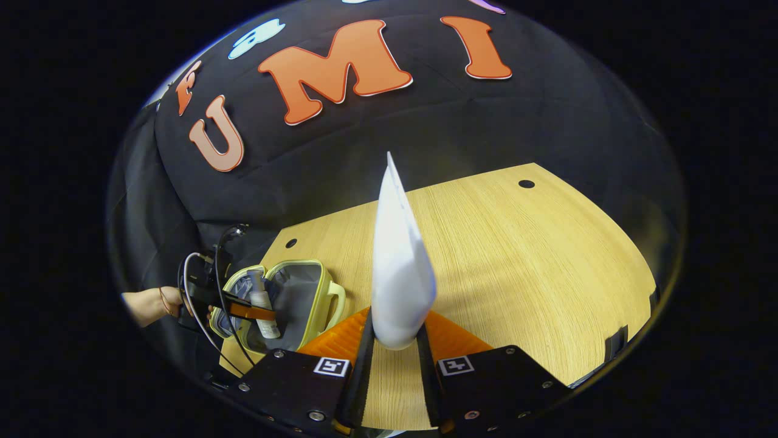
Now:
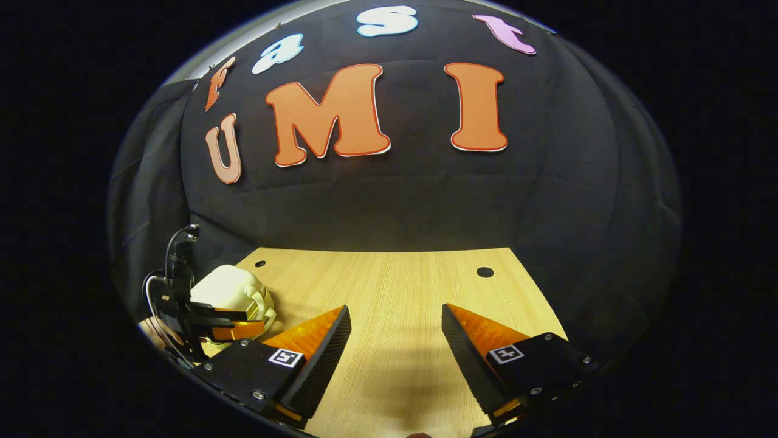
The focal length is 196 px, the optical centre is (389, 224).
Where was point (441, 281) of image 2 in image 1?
[492, 198]
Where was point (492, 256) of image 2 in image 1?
[524, 170]
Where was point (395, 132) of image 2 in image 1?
[414, 68]
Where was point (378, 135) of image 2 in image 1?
[398, 72]
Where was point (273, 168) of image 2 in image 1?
[282, 131]
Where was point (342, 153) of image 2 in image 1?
[363, 93]
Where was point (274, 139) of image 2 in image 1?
[279, 100]
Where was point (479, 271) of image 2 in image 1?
[521, 184]
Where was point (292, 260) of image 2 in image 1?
[328, 224]
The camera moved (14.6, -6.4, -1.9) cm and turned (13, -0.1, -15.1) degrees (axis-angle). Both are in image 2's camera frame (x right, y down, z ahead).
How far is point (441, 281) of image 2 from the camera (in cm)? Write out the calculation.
Same point in image 1: (492, 198)
Lens distortion: too large to triangulate
Estimated depth: about 50.4 cm
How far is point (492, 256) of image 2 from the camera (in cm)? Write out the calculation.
Same point in image 1: (524, 170)
Lens distortion: too large to triangulate
Estimated depth: about 57.0 cm
